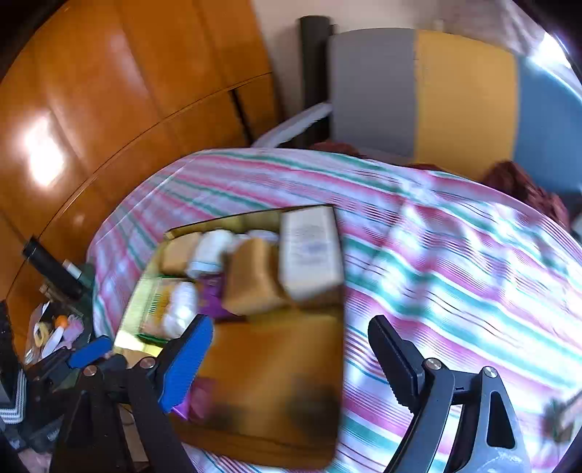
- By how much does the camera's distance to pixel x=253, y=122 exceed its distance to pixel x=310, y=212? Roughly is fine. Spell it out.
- Thirty-two inches
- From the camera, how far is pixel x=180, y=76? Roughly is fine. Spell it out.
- Twenty-six inches
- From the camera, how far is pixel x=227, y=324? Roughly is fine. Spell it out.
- Ten inches
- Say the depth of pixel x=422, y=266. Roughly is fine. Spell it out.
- Ten inches
